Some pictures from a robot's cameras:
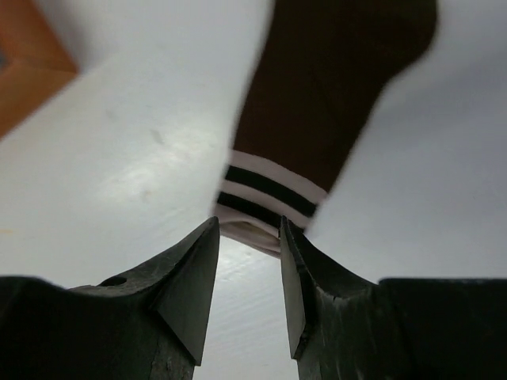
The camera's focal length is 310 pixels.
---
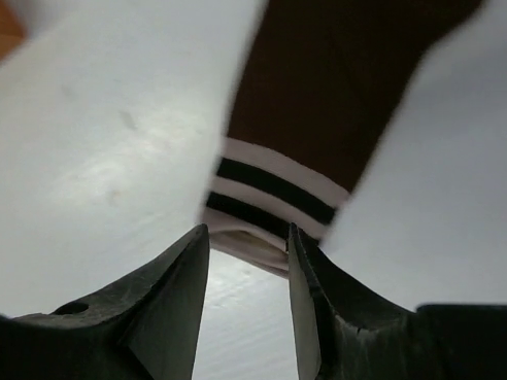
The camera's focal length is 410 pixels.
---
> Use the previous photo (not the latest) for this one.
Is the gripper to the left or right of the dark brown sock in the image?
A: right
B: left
B: left
